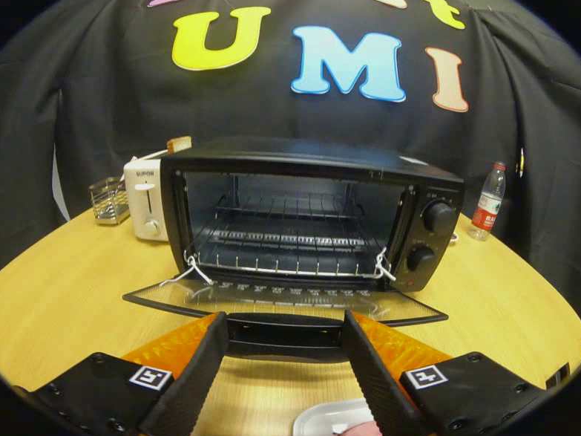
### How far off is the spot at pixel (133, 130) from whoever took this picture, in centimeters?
58.3 centimeters

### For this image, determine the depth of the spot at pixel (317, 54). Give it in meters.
0.531 meters

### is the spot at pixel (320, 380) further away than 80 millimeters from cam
yes

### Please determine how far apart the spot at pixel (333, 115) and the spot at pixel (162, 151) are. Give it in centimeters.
46.4 centimeters

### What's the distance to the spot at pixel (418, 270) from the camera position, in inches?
9.6 inches

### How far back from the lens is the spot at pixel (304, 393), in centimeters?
15.7 centimeters

